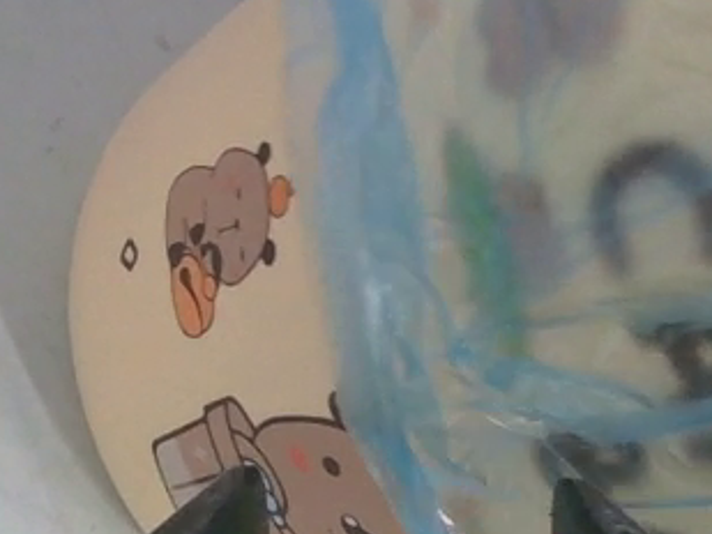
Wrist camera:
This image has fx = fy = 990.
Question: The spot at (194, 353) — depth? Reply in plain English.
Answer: In this image, the depth of the spot at (194, 353) is roughly 22.2 centimeters.

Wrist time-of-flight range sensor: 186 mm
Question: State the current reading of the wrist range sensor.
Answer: The wrist range sensor reads 186 mm.

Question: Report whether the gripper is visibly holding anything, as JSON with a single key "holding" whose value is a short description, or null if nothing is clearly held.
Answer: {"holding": null}

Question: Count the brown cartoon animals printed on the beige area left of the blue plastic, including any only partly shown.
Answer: Two cartoon animals

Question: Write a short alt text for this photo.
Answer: Cartoon-printed beige surface partly covered by bluish plastic

